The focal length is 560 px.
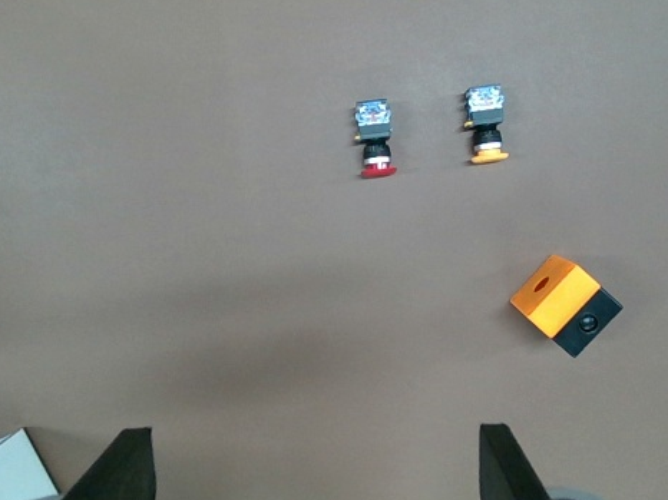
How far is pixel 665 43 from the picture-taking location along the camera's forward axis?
0.563 metres

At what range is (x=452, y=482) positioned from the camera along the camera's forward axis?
0.654 meters

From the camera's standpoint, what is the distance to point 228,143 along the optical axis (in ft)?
2.004

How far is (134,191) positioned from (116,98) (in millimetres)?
104

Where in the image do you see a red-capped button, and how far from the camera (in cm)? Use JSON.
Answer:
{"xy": [374, 141], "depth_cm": 58.0}

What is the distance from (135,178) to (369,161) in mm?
263

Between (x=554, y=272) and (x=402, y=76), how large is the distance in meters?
0.261

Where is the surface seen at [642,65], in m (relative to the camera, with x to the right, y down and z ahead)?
(0.328, -0.196, 0.568)

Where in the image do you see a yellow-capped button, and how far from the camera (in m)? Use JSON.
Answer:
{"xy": [486, 125], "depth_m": 0.567}

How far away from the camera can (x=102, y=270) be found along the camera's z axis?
64.2 centimetres

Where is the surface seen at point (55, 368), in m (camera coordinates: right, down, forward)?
(-0.327, 0.139, 0.663)

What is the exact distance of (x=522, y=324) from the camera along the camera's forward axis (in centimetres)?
61.9

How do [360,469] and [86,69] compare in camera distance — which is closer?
[86,69]

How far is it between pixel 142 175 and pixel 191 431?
304mm

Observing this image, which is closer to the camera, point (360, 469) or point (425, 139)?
point (425, 139)

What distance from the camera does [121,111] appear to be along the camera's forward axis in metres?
0.614

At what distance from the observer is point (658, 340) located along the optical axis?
0.611 meters

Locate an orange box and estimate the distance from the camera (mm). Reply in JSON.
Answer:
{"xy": [564, 304], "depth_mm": 537}

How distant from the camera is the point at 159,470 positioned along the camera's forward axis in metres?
0.674
